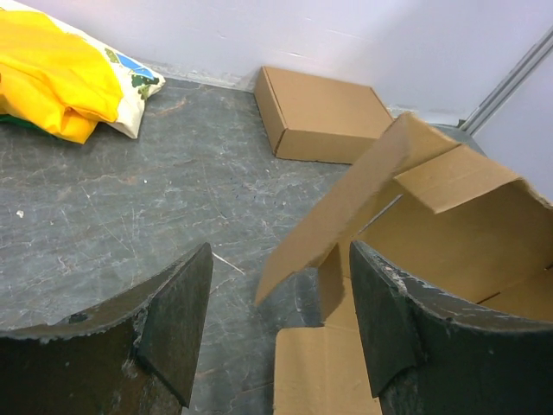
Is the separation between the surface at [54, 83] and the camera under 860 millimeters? Yes
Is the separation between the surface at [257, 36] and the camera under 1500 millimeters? Yes
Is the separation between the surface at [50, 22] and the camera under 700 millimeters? Yes
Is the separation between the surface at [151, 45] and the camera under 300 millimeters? No
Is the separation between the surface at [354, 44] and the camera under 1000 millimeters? Yes
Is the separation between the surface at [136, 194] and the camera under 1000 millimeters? Yes
